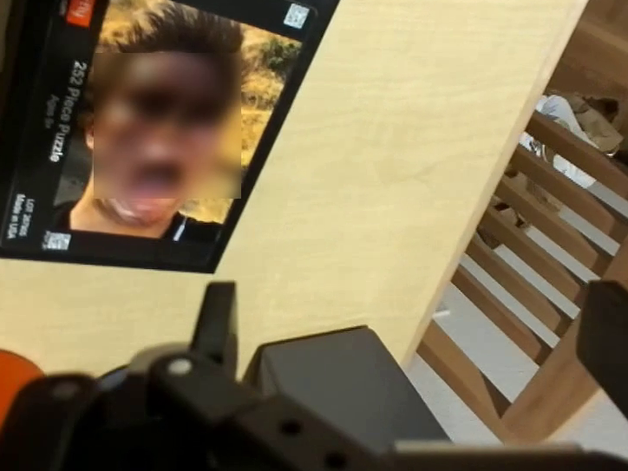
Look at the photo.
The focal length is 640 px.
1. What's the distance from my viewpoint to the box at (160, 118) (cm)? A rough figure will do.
about 33 centimetres
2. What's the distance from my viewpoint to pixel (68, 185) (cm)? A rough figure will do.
about 34 centimetres
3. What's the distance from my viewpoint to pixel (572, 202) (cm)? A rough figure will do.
about 67 centimetres
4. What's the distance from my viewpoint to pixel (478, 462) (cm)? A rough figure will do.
about 10 centimetres
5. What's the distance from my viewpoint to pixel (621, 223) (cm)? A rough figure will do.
about 63 centimetres
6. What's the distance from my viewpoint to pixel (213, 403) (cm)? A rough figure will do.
about 10 centimetres
